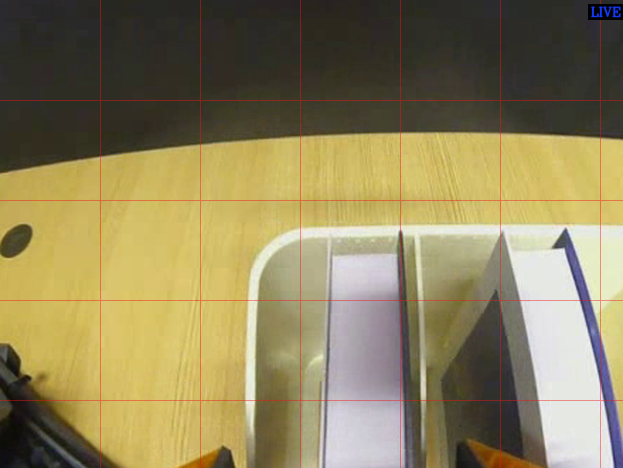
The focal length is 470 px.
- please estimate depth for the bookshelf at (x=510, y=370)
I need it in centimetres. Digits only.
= 16.0
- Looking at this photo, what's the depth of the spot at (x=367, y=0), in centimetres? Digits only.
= 35.0
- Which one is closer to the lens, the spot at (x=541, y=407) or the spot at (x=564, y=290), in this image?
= spot at (x=541, y=407)
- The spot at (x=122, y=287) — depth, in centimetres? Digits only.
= 45.5
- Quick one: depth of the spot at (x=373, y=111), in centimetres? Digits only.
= 49.8
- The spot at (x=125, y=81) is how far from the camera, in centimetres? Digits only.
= 45.1
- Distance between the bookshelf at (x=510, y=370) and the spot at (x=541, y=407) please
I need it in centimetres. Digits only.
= 3.4
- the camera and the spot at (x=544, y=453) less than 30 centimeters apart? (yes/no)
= yes
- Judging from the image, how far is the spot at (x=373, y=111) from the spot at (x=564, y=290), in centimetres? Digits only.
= 39.1
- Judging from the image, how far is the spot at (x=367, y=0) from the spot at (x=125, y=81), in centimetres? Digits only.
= 27.5
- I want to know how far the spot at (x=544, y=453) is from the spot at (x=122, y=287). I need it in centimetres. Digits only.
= 43.8
